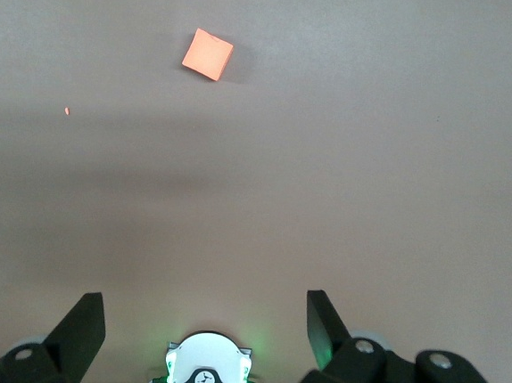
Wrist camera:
### Grasp planning: width of the orange block near column 208, row 55 in meters? No need to be exact. Number only.
0.07

